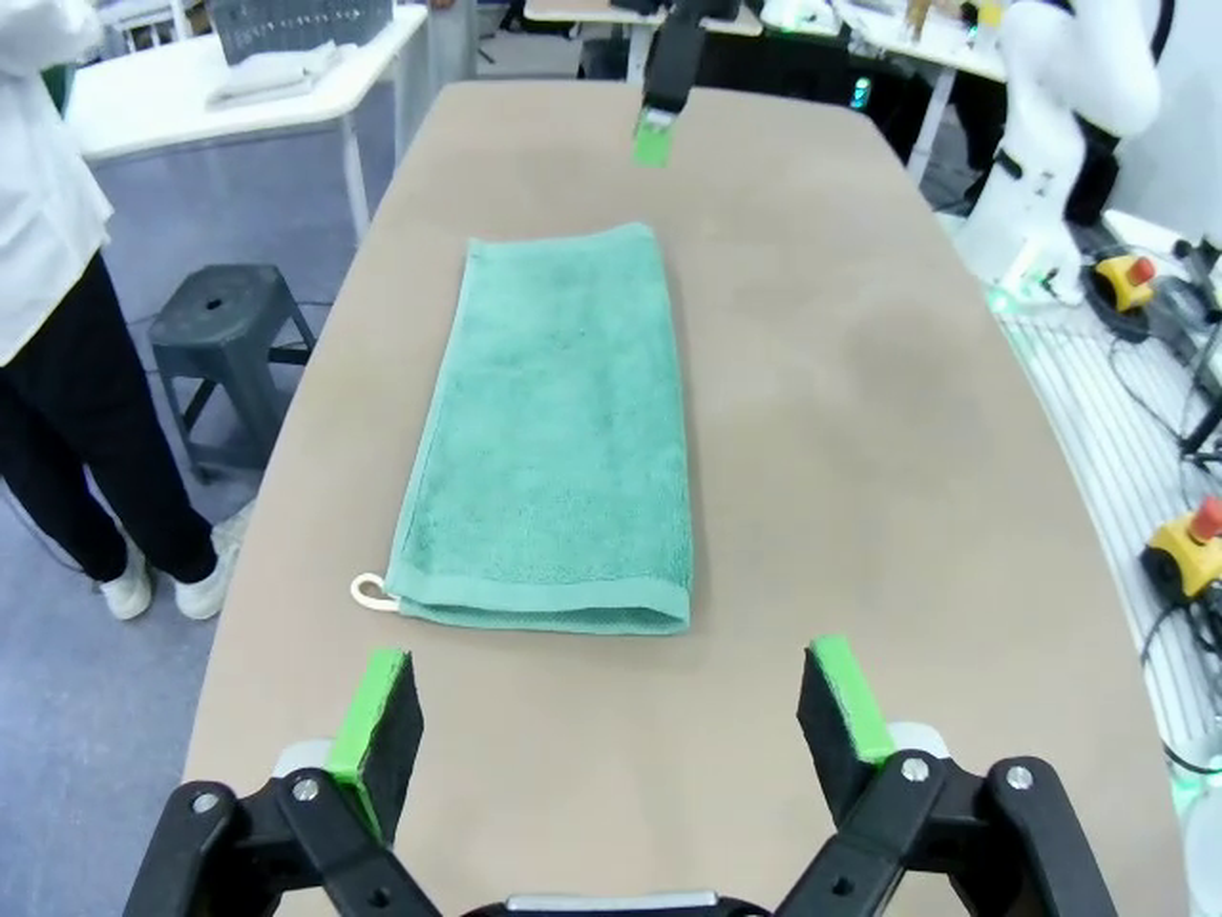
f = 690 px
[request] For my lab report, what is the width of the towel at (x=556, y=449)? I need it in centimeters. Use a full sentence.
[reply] Measured across, the towel at (x=556, y=449) comes to 17.2 centimeters.
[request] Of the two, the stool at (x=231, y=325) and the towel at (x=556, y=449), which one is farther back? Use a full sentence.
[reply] Measured from the camera, the farther of the stool at (x=231, y=325) and the towel at (x=556, y=449) is the stool.
